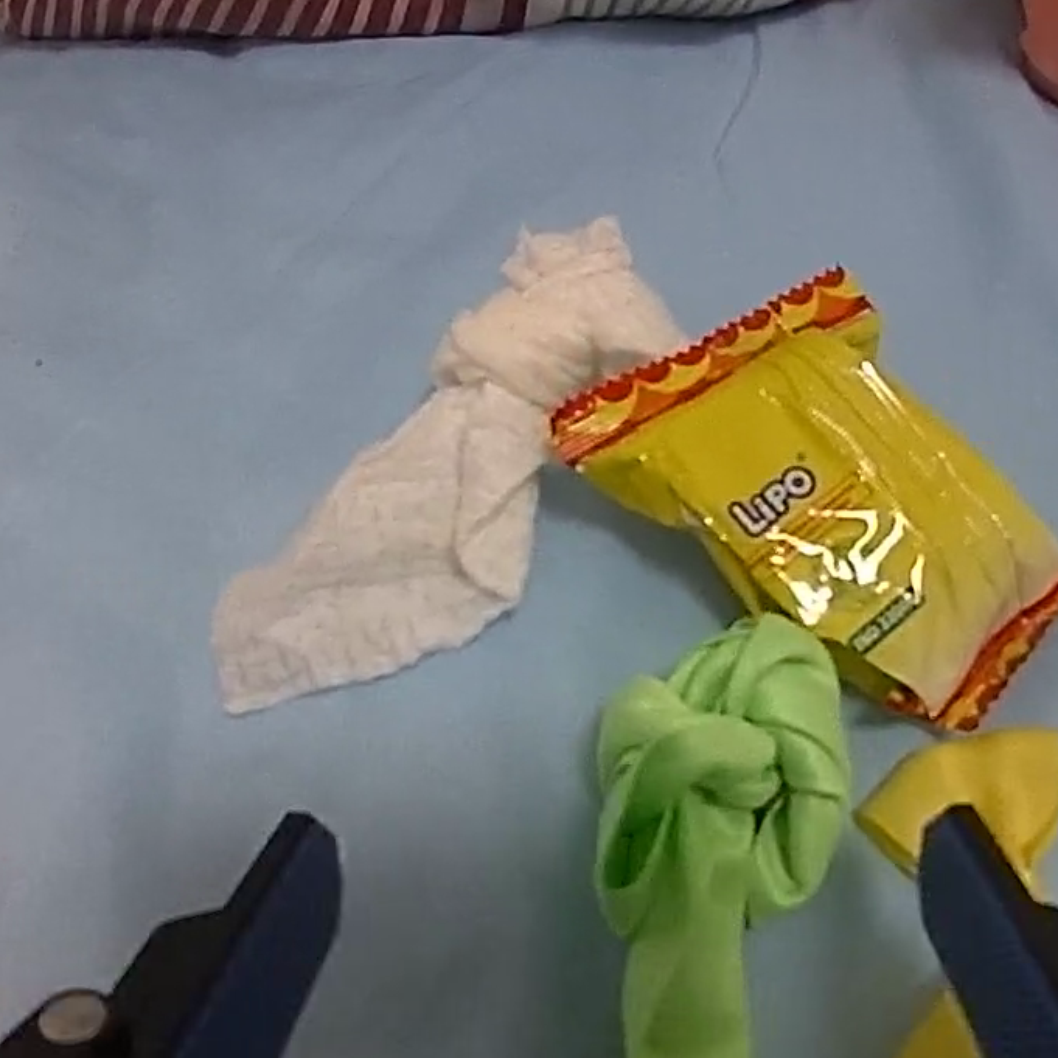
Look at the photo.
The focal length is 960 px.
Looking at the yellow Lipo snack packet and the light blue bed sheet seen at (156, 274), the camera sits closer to the yellow Lipo snack packet.
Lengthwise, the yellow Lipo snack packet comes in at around 8.0 centimetres.
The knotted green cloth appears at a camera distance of 12.3 centimetres.
